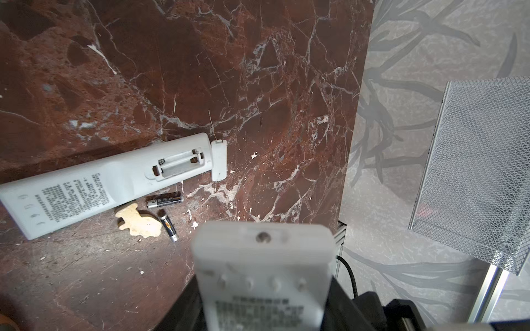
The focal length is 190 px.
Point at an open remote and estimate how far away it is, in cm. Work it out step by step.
Position in the image: (86, 189)
Opposite edges: (109, 157), (121, 204)
Apparent span = sqrt((121 - 109)**2 + (204 - 157)**2) = 49 px
Real span ~ 4.9 cm
Depth = focal length * real span / apparent span = 190 * 4.9 / 49 = 19.0 cm
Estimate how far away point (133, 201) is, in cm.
22.0
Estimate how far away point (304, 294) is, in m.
0.066
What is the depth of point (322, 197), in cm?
54.5
